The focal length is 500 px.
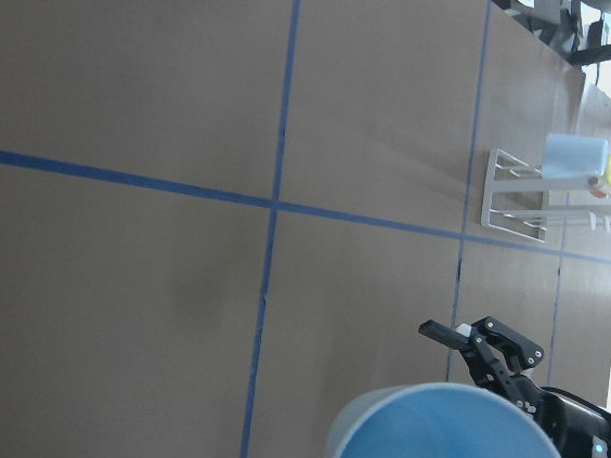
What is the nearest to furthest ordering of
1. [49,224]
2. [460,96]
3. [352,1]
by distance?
1. [49,224]
2. [352,1]
3. [460,96]

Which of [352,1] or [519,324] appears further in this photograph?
[519,324]

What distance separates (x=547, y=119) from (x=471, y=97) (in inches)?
11.28

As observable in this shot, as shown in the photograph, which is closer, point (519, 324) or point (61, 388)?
point (61, 388)

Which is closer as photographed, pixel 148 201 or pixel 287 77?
pixel 148 201

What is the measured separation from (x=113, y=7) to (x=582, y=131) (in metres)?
1.06

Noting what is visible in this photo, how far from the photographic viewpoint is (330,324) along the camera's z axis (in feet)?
2.05

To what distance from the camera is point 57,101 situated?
403mm

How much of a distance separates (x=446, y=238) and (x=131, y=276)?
0.51 meters

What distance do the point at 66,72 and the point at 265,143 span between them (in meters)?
0.21

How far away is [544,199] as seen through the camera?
1.02 metres

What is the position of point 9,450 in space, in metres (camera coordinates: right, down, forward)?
(-0.234, 0.175, 0.387)

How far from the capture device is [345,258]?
0.64 m

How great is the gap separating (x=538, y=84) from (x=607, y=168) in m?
0.25

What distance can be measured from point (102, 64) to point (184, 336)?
0.26 m

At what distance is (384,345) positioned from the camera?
2.296 feet

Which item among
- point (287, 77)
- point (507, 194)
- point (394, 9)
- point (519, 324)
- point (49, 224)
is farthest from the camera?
point (519, 324)

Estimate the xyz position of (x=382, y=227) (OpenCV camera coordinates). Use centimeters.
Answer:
(10.5, -0.1, 68.7)

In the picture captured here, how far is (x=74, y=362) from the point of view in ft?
1.37

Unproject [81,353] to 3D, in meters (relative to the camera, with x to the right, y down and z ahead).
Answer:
(-0.190, 0.106, 0.423)

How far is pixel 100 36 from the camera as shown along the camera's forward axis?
42.3 centimetres

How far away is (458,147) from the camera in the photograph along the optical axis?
804mm

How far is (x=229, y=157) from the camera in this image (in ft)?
1.69
